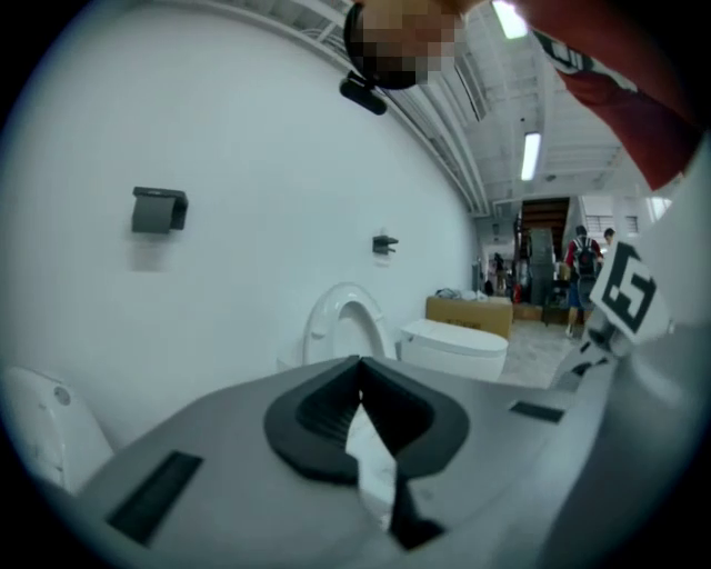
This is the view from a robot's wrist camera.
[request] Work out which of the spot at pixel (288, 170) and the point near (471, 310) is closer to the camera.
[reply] The spot at pixel (288, 170)
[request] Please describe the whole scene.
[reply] A gripper with dark jaws is in front of a white wall, with white toilets nearby and dark holders mounted on the wall. A person in a red top leans in from above, and a brown box sits against the wall. Farther back, people stand in a large indoor space with strip lights on the ceiling.
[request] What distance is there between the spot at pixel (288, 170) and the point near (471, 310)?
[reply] 154.1 centimeters
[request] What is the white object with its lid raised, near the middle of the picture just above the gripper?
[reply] A toilet
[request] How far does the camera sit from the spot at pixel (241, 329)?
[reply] 52.7 centimeters
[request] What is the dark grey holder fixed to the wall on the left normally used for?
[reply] Holding a toilet paper roll
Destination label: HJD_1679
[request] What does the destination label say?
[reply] The destination label says HJD_1679.
